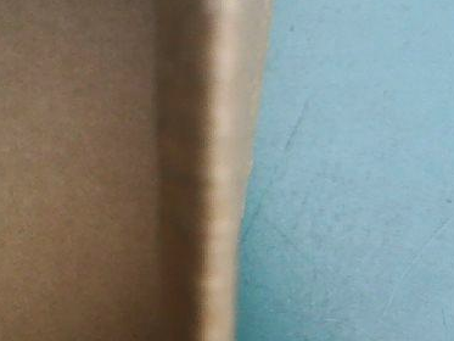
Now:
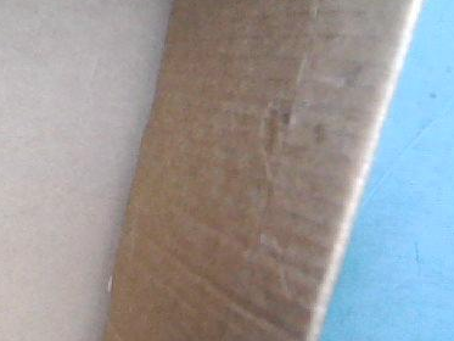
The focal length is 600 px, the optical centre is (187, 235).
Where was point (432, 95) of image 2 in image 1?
[452, 200]
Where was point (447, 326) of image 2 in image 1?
out of view
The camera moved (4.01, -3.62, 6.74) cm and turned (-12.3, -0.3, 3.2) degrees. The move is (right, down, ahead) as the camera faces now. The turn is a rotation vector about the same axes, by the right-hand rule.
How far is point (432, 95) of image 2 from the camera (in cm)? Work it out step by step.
Same point in image 1: (452, 200)
Lens distortion: small
With the camera's turn undone = (452, 200) rotated by (12.3, 0.3, -3.2) degrees = (460, 51)
Parallax in y = 51 - 95 = -44 px
Pixels from centre = 51 - 235 = -184 px
Depth = (focal length * move down - pixels from centre * move ahead) / parallax = (600 * (-3.62) - (-184) * 6.74) / (-44) = (-2172 - (-1240.16)) / (-44) = -931.84 / (-44) = 21.2 cm
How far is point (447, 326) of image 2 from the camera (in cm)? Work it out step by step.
Same point in image 1: out of view, so can't triangulate
Estimated depth ~ 22.0 cm
